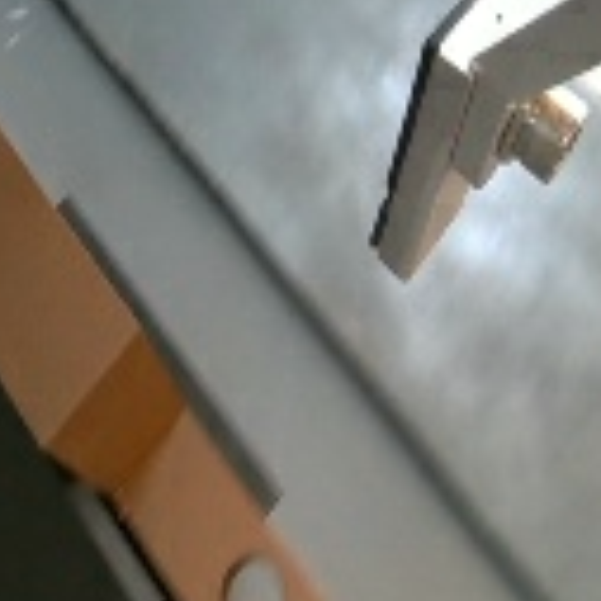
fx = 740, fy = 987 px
**how far away is pixel x=215, y=309 from the camera in this shot**
37.2 centimetres

**how far away is pixel x=21, y=480 from the camera in this shot**
19.7 centimetres

**how far away is pixel x=371, y=2 from the camera in this shot**
46.8 centimetres

